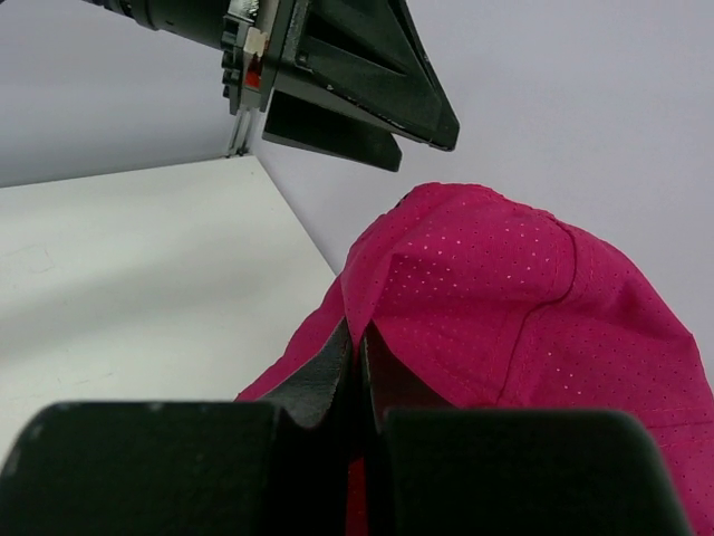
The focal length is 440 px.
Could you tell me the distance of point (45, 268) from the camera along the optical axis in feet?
1.85

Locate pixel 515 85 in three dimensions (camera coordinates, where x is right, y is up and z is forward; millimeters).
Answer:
(165, 199, 464)

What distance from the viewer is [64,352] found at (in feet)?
1.71

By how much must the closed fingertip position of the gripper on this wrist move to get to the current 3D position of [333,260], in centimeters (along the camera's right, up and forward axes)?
(-5.1, 3.5, 63.3)

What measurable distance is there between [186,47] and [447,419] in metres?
0.76

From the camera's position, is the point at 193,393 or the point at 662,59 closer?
the point at 662,59

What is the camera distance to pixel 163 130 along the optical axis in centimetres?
75.0

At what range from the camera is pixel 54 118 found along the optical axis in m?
0.62

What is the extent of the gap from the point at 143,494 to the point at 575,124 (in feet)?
1.61

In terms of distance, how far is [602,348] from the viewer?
18.4 cm

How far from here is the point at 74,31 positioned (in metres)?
0.55

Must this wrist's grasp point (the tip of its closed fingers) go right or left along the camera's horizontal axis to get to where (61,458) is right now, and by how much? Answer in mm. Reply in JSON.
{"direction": "left", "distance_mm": 21}

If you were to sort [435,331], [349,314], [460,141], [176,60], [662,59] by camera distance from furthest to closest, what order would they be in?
[176,60] > [460,141] > [662,59] > [435,331] > [349,314]

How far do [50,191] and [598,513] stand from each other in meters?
0.77

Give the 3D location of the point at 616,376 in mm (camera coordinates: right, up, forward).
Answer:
(107, -44, 181)

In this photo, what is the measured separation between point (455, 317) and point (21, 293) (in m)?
0.59

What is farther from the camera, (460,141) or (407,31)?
(460,141)

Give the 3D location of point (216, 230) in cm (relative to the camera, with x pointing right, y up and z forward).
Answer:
(-23.8, 6.6, 71.4)

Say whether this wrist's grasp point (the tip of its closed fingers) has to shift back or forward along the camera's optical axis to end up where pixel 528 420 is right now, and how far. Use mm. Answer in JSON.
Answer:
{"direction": "back", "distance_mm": 115}

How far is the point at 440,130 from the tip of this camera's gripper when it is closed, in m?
0.09

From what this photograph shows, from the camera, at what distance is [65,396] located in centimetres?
49.5

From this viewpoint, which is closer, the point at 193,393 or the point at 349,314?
the point at 349,314

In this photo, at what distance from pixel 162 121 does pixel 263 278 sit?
322mm

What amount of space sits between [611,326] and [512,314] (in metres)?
0.05

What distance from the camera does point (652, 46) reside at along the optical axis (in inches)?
14.70

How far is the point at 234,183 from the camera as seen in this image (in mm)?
788

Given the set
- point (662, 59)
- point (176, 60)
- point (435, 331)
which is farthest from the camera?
point (176, 60)
